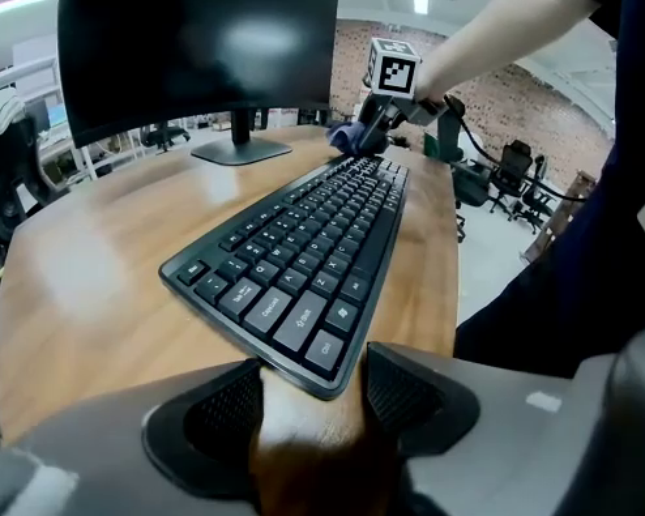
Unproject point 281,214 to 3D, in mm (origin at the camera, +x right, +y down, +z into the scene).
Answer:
(-39, -41, 181)

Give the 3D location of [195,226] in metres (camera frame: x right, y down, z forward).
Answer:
(-0.134, -0.033, 0.183)

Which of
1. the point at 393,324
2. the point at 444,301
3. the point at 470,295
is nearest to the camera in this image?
the point at 393,324

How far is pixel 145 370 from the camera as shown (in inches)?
3.32

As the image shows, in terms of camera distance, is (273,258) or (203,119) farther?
(203,119)

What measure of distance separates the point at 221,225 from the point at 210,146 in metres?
0.35

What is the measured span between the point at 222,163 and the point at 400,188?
1.017ft

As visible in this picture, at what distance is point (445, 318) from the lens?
14.7 centimetres

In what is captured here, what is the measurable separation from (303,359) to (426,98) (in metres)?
0.39

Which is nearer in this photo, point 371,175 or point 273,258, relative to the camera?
point 273,258

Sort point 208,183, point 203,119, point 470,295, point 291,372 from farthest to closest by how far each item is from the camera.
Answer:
point 203,119 → point 470,295 → point 208,183 → point 291,372

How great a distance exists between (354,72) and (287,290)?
4.32 meters

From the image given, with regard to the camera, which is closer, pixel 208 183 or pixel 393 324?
pixel 393 324

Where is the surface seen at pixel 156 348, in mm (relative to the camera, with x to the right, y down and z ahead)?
(-105, 59, 95)

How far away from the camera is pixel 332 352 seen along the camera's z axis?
101 millimetres

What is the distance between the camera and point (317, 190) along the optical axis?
0.23m

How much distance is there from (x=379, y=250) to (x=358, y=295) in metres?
0.06

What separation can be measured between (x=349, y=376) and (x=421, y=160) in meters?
0.66

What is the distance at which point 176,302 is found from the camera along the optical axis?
0.12 m

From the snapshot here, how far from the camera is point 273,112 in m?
3.14

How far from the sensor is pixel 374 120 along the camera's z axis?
30.0 cm

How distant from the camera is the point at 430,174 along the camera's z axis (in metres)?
0.45

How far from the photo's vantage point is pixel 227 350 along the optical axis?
106 mm
